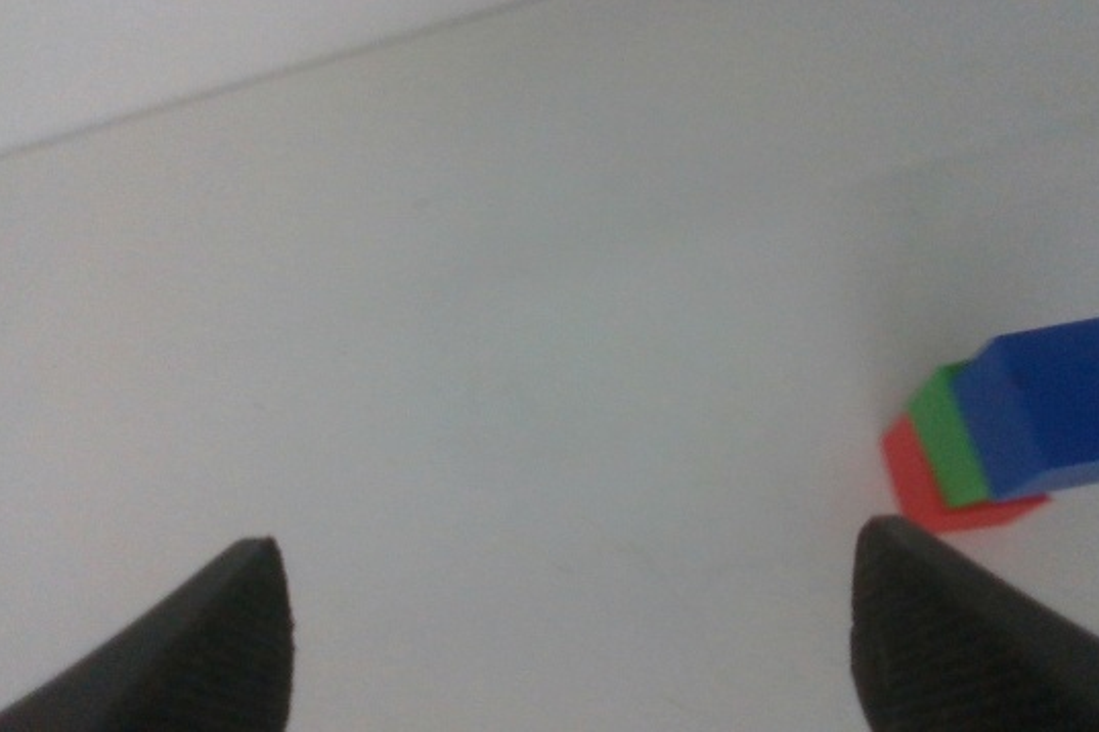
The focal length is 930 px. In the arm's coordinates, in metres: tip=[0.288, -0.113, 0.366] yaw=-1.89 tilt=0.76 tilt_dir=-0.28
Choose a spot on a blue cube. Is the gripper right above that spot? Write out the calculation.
Blue cube: pixel (1065, 405)
Spot straight below the gripper: (599, 710)
Gap right in the picture ≈ 0.167 m
Gap up in the picture ≈ 0.090 m
Picture right, in the arm's axes = (cos(yaw), sin(yaw)) = (cos(-1.89), sin(-1.89)) = (-0.314, -0.949)
Picture up, in the arm's axes = (-sin(yaw), cos(yaw)) = (0.949, -0.314)
Move = gap right × picture right + gap up × picture up = 0.167 × (-0.314, -0.949) + 0.090 × (0.949, -0.314) = (0.033, -0.187) m
Target = tip + move = (0.288, -0.113) + (0.033, -0.187) = (0.321, -0.300) m
Length of the move = √(0.033² + (-0.187)²) = 0.190 m
Lined up (within 0.02 m)? 0.190 ≥ 0.02, so no
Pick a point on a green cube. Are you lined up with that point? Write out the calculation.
Green cube: pixel (932, 407)
Spot straight below the gripper: (599, 710)
Gap right in the picture ≈ 0.148 m
Gap up in the picture ≈ 0.115 m
Picture right, in the arm's axes = (cos(yaw), sin(yaw)) = (cos(-1.89), sin(-1.89)) = (-0.314, -0.949)
Picture up, in the arm's axes = (-sin(yaw), cos(yaw)) = (0.949, -0.314)
Move = gap right × picture right + gap up × picture up = 0.148 × (-0.314, -0.949) + 0.115 × (0.949, -0.314) = (0.063, -0.177) m
Target = tip + move = (0.288, -0.113) + (0.063, -0.177) = (0.351, -0.290) m
Length of the move = √(0.063² + (-0.177)²) = 0.188 m
Lined up (within 0.02 m)? 0.188 ≥ 0.02, so no
